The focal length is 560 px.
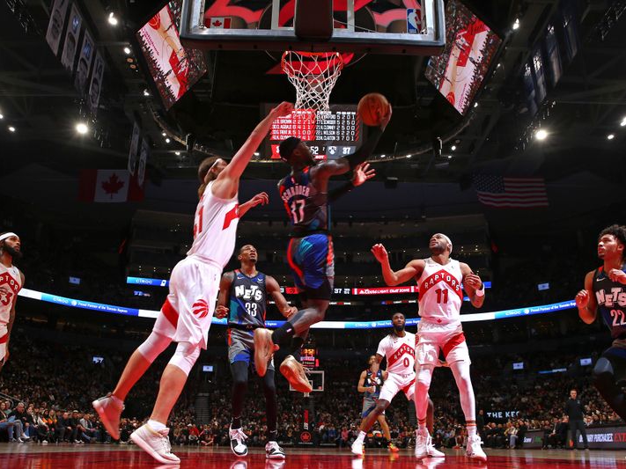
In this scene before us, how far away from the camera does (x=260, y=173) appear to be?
22920 millimetres

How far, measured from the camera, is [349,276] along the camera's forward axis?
1456 inches

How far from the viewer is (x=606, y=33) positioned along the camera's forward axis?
1607 centimetres

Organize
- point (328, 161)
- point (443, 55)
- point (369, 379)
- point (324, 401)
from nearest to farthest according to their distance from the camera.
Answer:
point (328, 161)
point (369, 379)
point (443, 55)
point (324, 401)

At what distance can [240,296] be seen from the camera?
718cm

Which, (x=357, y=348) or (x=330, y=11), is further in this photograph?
(x=357, y=348)

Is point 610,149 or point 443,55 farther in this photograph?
point 610,149

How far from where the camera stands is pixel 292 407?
31225 mm

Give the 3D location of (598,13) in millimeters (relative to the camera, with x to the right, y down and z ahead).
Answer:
(7676, -5946, 15044)

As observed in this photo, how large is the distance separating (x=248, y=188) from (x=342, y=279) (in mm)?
8998

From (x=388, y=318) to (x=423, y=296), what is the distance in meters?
31.3

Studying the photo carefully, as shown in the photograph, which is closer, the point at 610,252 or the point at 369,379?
the point at 610,252

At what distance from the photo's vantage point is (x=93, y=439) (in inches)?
765

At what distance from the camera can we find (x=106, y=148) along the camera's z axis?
2648 centimetres

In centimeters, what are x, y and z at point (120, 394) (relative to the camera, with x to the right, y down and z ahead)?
(-149, 124, 429)

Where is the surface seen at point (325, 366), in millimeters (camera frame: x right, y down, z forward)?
(838, 8982, 37852)

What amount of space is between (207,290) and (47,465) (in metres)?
1.61

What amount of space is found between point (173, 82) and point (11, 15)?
7.16 metres

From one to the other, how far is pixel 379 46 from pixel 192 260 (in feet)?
12.6

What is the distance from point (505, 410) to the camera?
103 feet

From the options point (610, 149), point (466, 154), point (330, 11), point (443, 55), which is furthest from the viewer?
point (610, 149)

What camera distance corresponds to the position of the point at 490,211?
1444 inches

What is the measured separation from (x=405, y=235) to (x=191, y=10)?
106 feet
